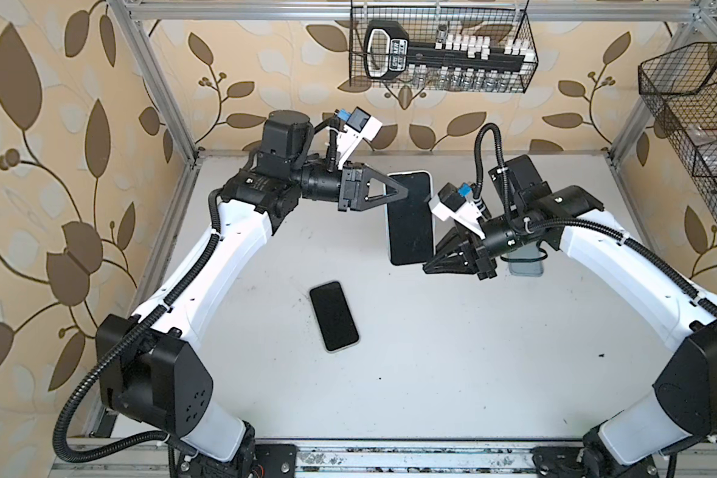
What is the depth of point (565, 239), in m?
0.568
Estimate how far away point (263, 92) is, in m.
1.109
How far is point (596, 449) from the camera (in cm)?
66.4
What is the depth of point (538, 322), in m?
0.920
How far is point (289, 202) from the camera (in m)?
0.590
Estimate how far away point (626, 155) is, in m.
1.225
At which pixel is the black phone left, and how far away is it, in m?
(335, 319), 0.920 m
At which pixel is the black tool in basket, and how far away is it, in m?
(389, 51), 0.847 m
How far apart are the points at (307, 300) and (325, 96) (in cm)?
50.1
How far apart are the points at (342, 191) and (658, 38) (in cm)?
84.3
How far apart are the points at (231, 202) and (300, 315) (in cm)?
45.1
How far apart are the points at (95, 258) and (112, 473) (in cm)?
38.5
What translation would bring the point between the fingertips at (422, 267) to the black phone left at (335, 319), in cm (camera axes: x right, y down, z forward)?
-15.8, 13.7, 20.2
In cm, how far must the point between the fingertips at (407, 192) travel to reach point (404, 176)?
2.4
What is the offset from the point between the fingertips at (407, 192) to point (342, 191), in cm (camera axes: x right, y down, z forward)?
-9.3, -0.1, -4.8
